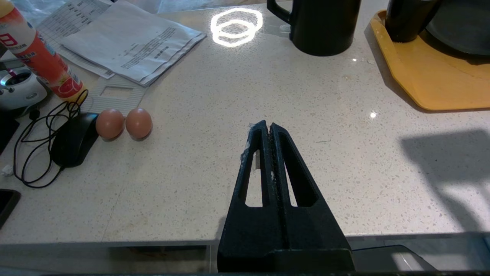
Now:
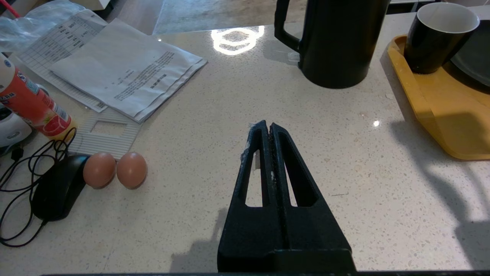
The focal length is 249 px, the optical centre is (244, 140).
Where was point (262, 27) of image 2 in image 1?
[257, 5]
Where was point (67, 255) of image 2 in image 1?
[83, 194]
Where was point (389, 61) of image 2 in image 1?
[371, 31]
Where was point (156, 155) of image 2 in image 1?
[160, 113]
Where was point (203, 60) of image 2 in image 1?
[202, 34]
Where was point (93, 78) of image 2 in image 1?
[101, 51]
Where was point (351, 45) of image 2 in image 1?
[334, 12]
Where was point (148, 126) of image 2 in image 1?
[152, 90]
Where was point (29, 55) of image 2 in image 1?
[41, 30]
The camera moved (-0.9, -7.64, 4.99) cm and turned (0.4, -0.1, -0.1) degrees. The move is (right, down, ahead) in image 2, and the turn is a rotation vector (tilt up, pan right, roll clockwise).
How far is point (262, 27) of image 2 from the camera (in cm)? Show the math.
Same point in image 1: (257, 5)
Lens distortion: small
Corrected for the turn = (257, 5) rotated by (-0.4, 0.1, 0.1) degrees = (258, 7)
Parallax in y = 7 − 27 = -20 px
Pixels from centre = 7 − 140 = -133 px
Depth = (focal length × move down − pixels from centre × move ahead) ÷ parallax = (249 × (-7.64) − (-133) × 4.99) ÷ (-20) = (-1902.36 − (-663.67)) ÷ (-20) = -1238.69 ÷ (-20) = 61.9 cm
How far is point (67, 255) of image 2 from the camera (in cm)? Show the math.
Same point in image 1: (83, 194)
Lens distortion: small
Corrected for the turn = (83, 194) rotated by (-0.4, 0.1, 0.1) degrees = (83, 195)
Parallax in y = 195 − 255 = -60 px
Pixels from centre = 195 − 140 = 55 px
Depth = (focal length × move down − pixels from centre × move ahead) ÷ parallax = (249 × (-7.64) − 55 × 4.99) ÷ (-60) = (-1902.36 − 274.45) ÷ (-60) = -2176.81 ÷ (-60) = 36.3 cm
